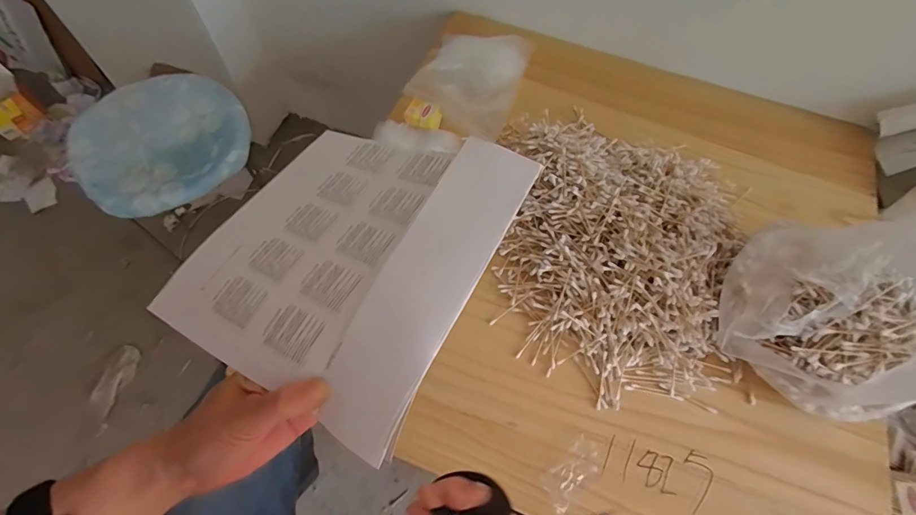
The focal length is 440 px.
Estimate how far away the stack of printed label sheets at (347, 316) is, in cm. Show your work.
Edges: (531, 159), (336, 439)
Real span ≈ 25.0 cm
Apparent span = √((531 - 336)² + (439 - 159)²) = 341 px
Depth = focal length · real span / apparent span = 440 · 25.0 / 341 = 32.3 cm
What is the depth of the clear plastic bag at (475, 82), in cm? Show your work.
Edges: (514, 35), (464, 133)
Real span ≈ 18.1 cm
Apparent span = √((514 - 464)² + (133 - 35)²) = 110 px
Depth = focal length · real span / apparent span = 440 · 18.1 / 110 = 72.4 cm
